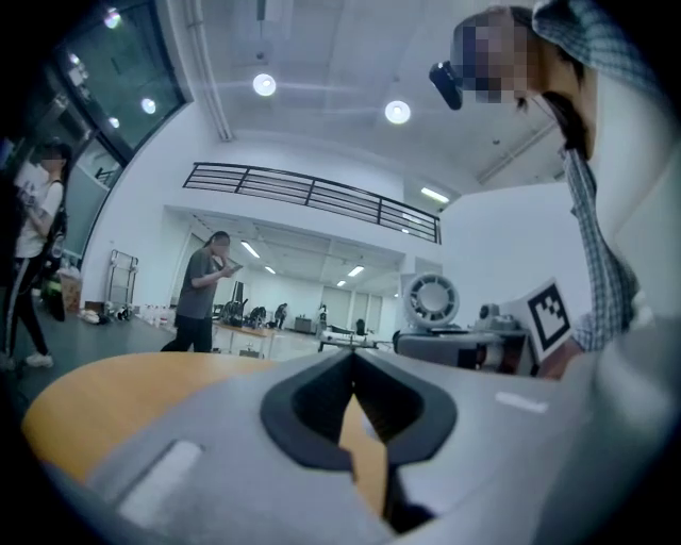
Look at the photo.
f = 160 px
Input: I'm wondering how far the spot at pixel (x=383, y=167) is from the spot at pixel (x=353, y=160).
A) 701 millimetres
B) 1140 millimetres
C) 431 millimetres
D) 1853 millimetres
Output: A
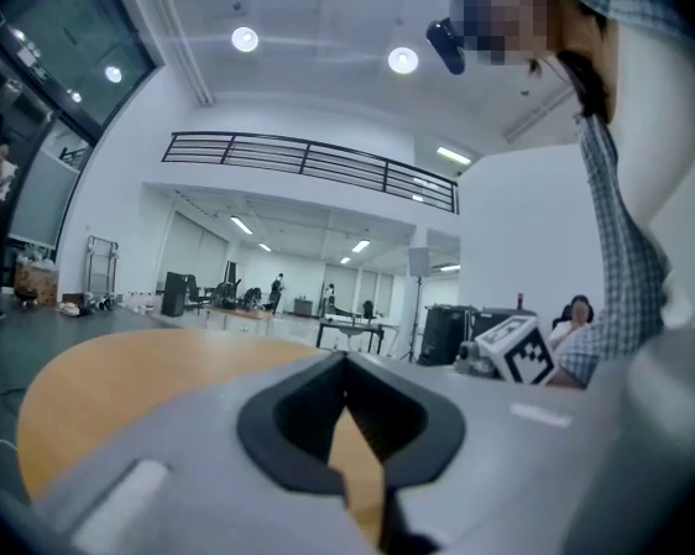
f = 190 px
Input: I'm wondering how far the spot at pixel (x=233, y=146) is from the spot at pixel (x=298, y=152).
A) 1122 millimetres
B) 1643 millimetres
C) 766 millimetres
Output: A
